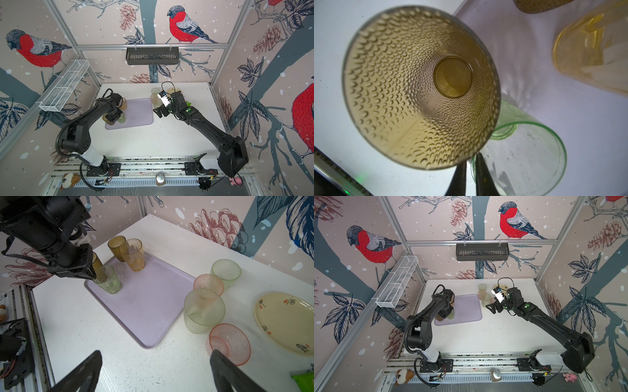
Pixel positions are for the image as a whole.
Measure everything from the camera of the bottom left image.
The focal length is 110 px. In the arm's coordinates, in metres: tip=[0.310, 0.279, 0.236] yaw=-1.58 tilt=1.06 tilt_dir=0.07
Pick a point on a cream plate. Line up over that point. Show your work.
Cream plate: at (287, 321)
Going straight down, the gripper lands at: (167, 365)
Offset right in the picture ≈ 0.317 m
Offset up in the picture ≈ 0.086 m
Picture right, in the arm's axes = (cos(yaw), sin(yaw)) = (cos(-1.58), sin(-1.58)) = (-0.009, -1.000)
Picture up, in the arm's axes = (-sin(yaw), cos(yaw)) = (1.000, -0.009)
Move = offset right * picture right + offset up * picture up = 0.317 * (-0.009, -1.000) + 0.086 * (1.000, -0.009) = (0.083, -0.318) m
Goal = tip + move = (0.310, 0.279) + (0.083, -0.318) = (0.393, -0.039) m
Distance to move = sqrt(0.083^2 + (-0.318)^2) = 0.329 m
Already lined up (within 0.02 m)? 0.329 >= 0.02, so no
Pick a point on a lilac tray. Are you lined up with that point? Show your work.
Lilac tray: at (144, 301)
Going straight down, the gripper lands at: (167, 365)
Offset right in the picture ≈ -0.069 m
Offset up in the picture ≈ 0.175 m
Picture right, in the arm's axes = (cos(yaw), sin(yaw)) = (cos(-1.58), sin(-1.58)) = (-0.009, -1.000)
Picture up, in the arm's axes = (-sin(yaw), cos(yaw)) = (1.000, -0.009)
Move = offset right * picture right + offset up * picture up = -0.069 * (-0.009, -1.000) + 0.175 * (1.000, -0.009) = (0.176, 0.067) m
Goal = tip + move = (0.310, 0.279) + (0.176, 0.067) = (0.486, 0.346) m
Distance to move = sqrt(0.176^2 + 0.067^2) = 0.188 m
Lined up (within 0.02 m)? 0.188 >= 0.02, so no
